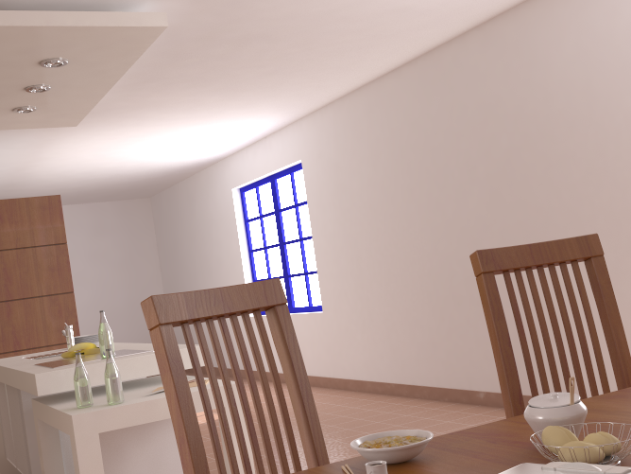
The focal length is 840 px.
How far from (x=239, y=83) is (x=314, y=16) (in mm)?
1399

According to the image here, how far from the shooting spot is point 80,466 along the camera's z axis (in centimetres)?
323

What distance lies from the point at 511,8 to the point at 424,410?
2.75 m

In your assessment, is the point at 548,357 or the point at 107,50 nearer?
the point at 548,357

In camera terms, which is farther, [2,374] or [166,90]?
[166,90]

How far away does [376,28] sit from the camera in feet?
17.1

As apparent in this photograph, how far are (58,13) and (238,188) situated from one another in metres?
5.54

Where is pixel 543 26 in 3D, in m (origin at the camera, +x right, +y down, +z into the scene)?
(1.33, -1.22, 5.03)

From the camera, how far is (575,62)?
4.84 m

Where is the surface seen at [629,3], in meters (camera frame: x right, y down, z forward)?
(1.62, -1.21, 4.48)

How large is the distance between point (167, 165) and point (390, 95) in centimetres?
358

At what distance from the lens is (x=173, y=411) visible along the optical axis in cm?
146

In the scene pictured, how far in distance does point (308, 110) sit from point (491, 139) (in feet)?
7.52

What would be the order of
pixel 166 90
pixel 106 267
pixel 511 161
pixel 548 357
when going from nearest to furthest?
pixel 548 357 → pixel 511 161 → pixel 166 90 → pixel 106 267

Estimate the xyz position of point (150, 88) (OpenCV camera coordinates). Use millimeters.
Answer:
(-1142, -1025, 5809)

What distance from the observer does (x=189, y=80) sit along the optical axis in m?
5.77

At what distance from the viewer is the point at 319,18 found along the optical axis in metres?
4.83

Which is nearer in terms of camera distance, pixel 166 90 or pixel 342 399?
pixel 166 90

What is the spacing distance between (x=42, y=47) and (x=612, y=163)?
10.1 ft

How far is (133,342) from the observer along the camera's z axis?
11639 mm

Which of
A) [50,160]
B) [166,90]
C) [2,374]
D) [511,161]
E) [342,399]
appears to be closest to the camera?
[2,374]

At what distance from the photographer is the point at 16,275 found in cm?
652

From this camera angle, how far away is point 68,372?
371cm
